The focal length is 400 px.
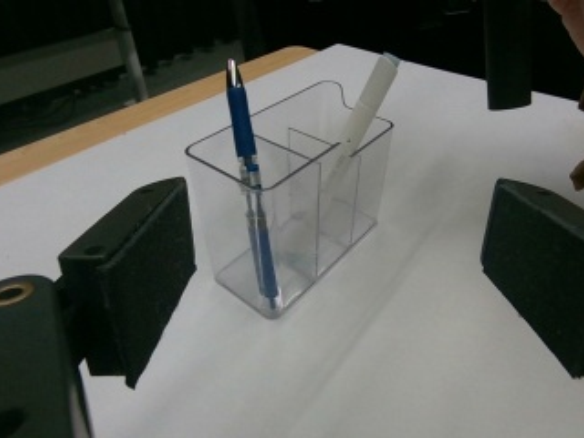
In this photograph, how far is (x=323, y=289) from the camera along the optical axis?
0.882 feet

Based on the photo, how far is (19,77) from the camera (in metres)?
1.51

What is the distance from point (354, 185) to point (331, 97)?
0.242 feet

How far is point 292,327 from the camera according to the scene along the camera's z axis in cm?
24.7

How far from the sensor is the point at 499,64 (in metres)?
0.22

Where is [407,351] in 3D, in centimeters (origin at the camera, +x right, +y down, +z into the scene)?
(6.9, 7.8, 23.1)

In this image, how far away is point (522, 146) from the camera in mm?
402

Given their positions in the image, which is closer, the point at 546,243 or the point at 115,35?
the point at 546,243

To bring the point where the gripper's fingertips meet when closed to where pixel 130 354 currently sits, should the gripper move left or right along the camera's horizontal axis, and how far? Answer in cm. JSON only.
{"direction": "left", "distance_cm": 4.1}

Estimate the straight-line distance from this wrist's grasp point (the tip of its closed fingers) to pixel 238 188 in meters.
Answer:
0.09

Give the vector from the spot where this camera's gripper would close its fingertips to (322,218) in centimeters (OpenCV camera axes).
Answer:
(0.9, 0.4, 13.0)

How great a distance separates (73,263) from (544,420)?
23.3 cm

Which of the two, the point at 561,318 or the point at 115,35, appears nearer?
the point at 561,318

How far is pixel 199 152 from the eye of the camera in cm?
22.2

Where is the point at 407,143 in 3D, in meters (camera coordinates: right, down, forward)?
(0.122, -0.080, 0.412)

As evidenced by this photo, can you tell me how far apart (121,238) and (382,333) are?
7.81 inches

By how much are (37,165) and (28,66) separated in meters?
1.40

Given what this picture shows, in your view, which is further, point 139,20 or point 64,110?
point 139,20

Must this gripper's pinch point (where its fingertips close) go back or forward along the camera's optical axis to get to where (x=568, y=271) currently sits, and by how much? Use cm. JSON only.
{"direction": "back", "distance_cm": 3.2}

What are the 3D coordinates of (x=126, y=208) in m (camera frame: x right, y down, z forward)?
(-0.036, -0.002, 0.089)

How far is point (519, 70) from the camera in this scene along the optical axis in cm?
21.5

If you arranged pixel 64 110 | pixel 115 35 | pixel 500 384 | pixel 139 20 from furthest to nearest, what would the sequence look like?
pixel 139 20 > pixel 64 110 > pixel 115 35 > pixel 500 384

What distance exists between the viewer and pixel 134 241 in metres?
0.08

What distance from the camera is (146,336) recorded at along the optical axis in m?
0.09

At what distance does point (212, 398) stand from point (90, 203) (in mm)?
215

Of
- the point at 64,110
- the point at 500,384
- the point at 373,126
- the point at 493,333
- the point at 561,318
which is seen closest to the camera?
the point at 561,318

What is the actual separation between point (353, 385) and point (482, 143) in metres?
0.31
